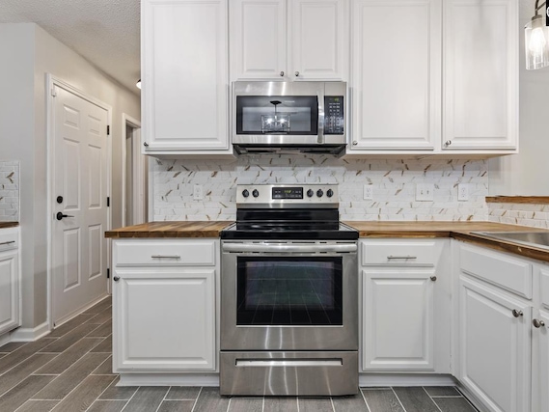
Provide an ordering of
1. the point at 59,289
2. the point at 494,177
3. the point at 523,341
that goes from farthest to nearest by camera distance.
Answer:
the point at 59,289 > the point at 494,177 > the point at 523,341

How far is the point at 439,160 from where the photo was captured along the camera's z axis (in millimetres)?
2377

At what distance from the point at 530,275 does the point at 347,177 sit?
1318 millimetres

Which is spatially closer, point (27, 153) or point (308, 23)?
point (308, 23)

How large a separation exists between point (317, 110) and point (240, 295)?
116cm

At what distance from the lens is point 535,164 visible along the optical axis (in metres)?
2.28

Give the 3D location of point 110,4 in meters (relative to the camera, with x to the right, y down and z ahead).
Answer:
(-1.15, -1.41, 2.43)

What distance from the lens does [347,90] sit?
6.85ft

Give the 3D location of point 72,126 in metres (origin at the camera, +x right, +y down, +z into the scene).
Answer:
(-1.81, -0.71, 3.13)

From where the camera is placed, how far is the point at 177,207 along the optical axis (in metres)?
2.45

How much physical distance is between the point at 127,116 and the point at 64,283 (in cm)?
213

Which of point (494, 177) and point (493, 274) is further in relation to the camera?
point (494, 177)

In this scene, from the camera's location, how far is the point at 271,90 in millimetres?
2039

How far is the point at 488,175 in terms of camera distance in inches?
93.7

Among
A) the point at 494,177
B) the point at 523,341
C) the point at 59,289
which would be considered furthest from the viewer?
the point at 59,289

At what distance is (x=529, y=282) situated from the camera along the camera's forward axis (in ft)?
4.13

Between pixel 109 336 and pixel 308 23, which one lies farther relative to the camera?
pixel 109 336

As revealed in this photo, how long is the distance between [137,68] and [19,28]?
1.03 metres

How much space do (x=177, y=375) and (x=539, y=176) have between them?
2657 millimetres

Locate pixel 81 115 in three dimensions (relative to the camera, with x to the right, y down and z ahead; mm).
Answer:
(-1801, -849, 3257)

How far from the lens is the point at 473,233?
168 cm

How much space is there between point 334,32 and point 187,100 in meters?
1.00

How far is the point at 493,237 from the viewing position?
1508 mm
